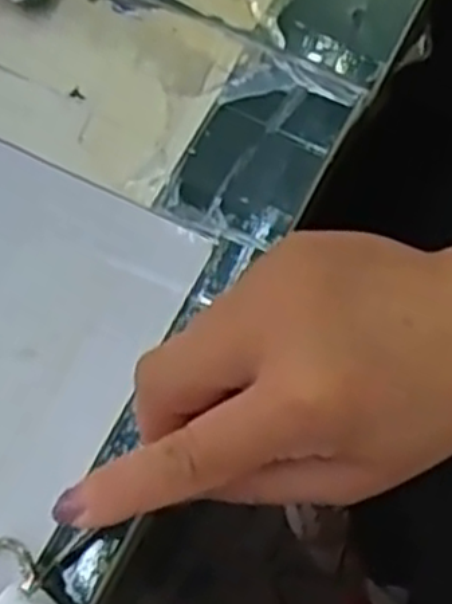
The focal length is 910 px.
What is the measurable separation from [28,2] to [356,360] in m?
0.209

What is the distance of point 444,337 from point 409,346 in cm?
1.2

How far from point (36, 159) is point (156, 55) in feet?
0.202

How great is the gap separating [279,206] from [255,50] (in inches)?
2.62

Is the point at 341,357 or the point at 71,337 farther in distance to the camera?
the point at 71,337

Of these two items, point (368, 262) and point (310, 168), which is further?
point (310, 168)

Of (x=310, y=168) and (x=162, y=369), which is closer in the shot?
(x=162, y=369)

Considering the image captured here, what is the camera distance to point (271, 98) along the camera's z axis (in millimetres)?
351

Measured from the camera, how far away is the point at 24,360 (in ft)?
1.065

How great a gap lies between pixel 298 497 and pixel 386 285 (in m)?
0.068

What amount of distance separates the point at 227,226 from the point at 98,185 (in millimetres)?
51

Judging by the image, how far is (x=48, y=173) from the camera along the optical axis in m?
0.345

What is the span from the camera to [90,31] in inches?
14.23

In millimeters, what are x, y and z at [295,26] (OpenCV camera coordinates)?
(28, -109, 358)

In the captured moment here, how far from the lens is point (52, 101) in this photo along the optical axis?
35.2 centimetres

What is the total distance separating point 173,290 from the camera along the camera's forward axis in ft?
1.071

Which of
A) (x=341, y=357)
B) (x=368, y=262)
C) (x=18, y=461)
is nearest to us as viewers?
(x=341, y=357)

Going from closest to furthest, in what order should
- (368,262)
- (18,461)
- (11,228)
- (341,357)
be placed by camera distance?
(341,357) < (368,262) < (18,461) < (11,228)

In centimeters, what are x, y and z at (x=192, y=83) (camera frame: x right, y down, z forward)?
(-1.3, -8.4, 35.2)

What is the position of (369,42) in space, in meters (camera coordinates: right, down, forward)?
(0.057, -0.102, 0.354)

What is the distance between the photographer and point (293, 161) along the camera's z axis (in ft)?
1.121

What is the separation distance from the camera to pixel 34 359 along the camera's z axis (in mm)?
324

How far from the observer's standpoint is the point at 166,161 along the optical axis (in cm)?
34.3
